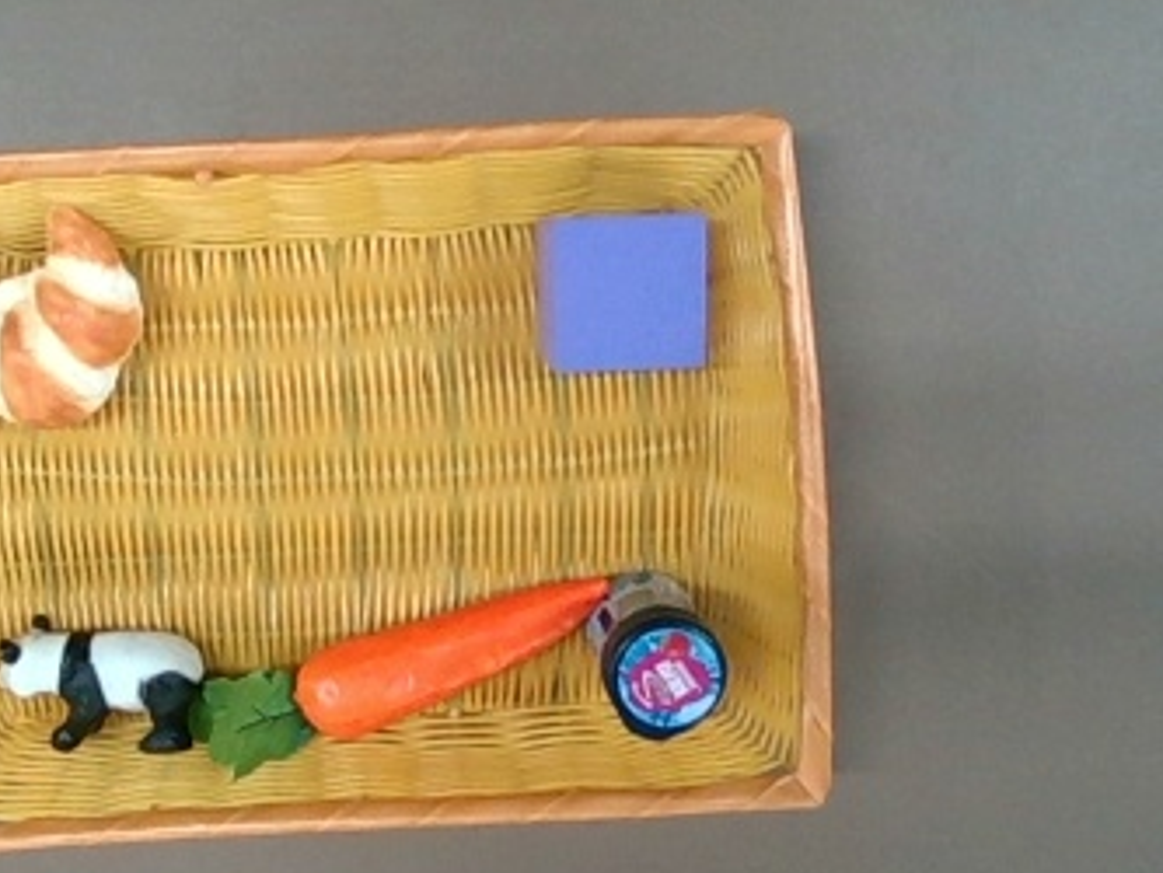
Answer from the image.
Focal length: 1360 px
**Question:** Can you estimate how wide the block actually is? (Unit: millimetres) Roughly is fine.
**Answer:** approximately 66 mm

**Question:** Find the depth of the block. (Unit: millimetres) Roughly is fine.
**Answer:** approximately 531 mm

